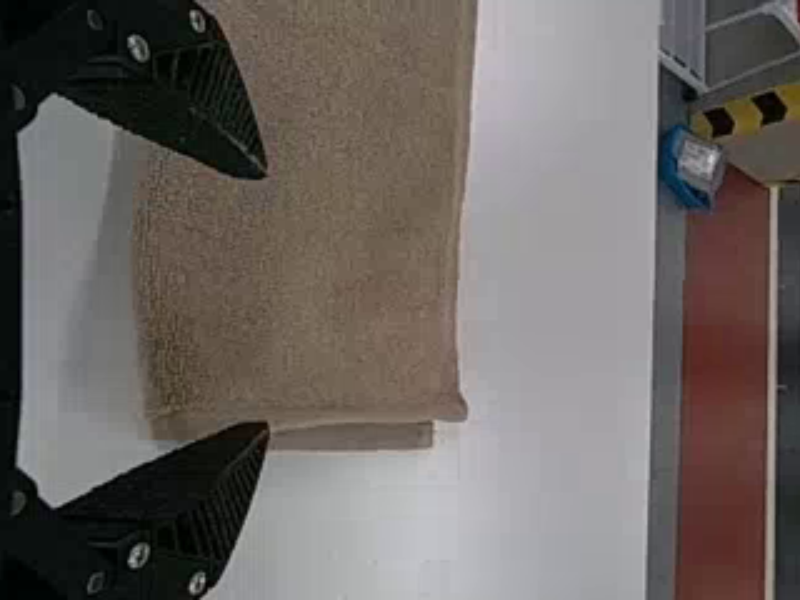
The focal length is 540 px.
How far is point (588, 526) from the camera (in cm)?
40.0
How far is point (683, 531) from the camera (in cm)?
209.6
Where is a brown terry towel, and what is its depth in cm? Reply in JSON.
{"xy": [296, 266], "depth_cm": 26.2}
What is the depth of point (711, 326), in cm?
229.1
